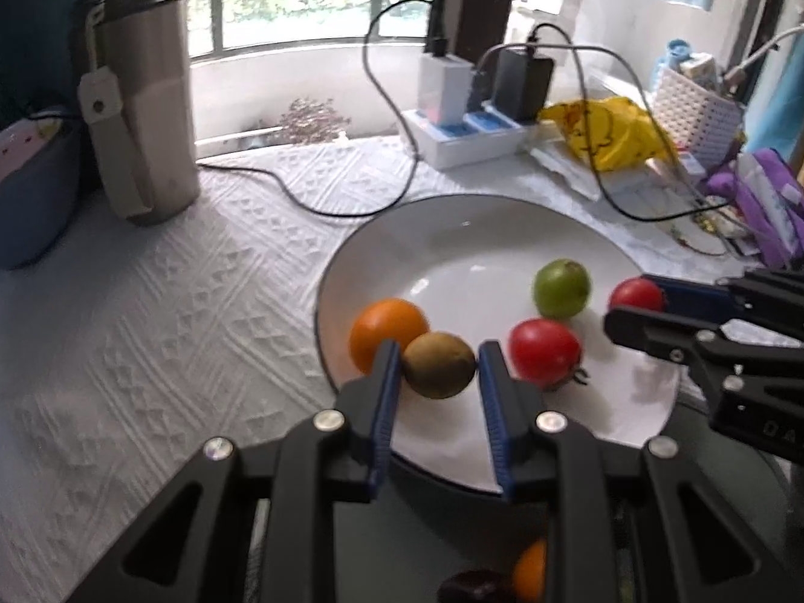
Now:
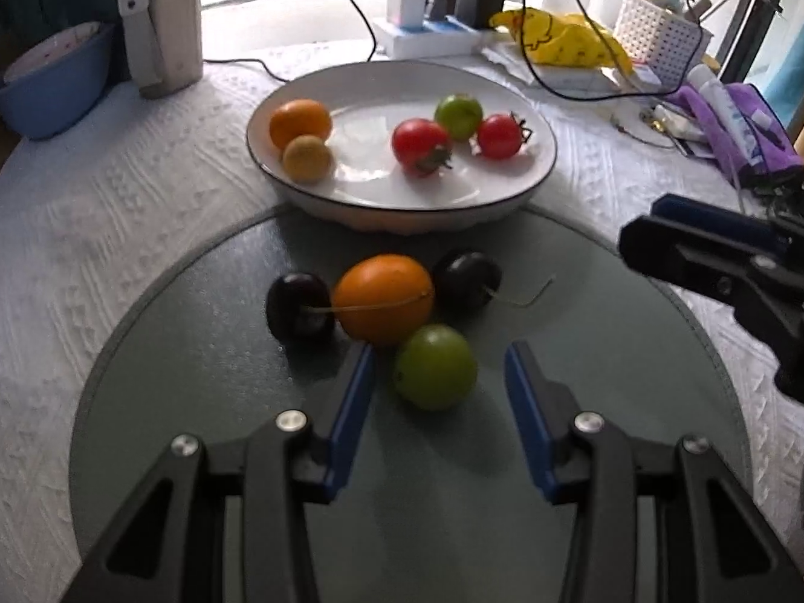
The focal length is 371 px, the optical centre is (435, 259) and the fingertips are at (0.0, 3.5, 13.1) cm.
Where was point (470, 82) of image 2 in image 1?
[551, 224]
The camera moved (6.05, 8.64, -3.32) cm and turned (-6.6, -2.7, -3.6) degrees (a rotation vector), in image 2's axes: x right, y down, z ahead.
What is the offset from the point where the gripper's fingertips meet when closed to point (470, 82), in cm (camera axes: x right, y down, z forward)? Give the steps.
Same point in image 1: (551, 224)
Lens distortion: small
Without the rotation = (551, 224) rotated by (6.6, 2.7, 3.6) degrees = (576, 188)
Parallax in x = 576 − 470 = 106 px
Pixels from centre = 576 − 435 = 141 px
Depth = (focal length × move right − pixels from centre × move ahead) / parallax = (371 × 6.05 − 141 × (-3.32)) / 106 = (2244.55 − (-468.12)) / 106 = 2712.67 / 106 = 25.6 cm
Right of the camera ≈ 2.6 cm
Down from the camera ≈ -13.3 cm
Offset = (right, down, depth) − fingertips = (2.6, -13.3, 25.6) − (0.0, 3.5, 13.1) = (2.6, -16.8, 12.5) cm
Would the fingertips close on that exact spot? no
